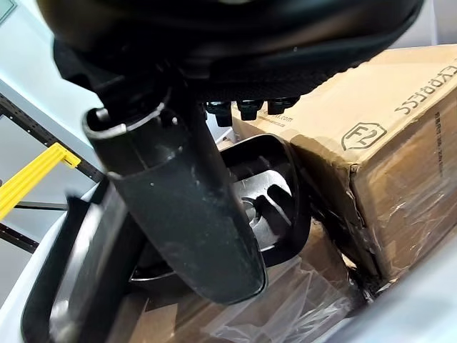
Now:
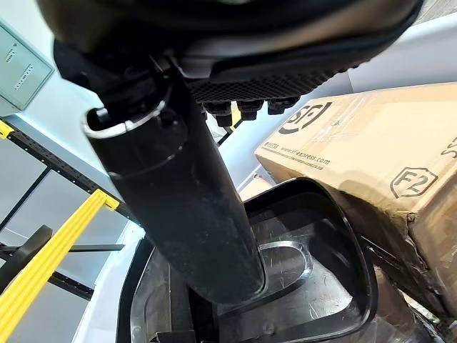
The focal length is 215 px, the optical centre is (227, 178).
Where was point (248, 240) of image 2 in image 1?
on the gripper
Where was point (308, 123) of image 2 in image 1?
hidden
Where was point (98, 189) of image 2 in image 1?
[56, 142]
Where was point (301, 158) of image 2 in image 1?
[267, 117]
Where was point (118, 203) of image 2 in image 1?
[79, 160]
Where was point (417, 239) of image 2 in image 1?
[357, 192]
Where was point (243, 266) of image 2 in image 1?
on the gripper
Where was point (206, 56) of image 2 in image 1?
on the gripper
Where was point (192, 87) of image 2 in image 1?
on the gripper
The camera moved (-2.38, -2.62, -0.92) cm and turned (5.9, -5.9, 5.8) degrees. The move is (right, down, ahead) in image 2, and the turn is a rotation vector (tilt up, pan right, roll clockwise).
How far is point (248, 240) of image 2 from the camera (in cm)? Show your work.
In image 1: it moves with the camera, so can't triangulate
Estimated depth ≈ 7.9 cm
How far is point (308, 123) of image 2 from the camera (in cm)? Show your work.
In image 1: hidden, so can't triangulate
Estimated depth ≈ 28.7 cm
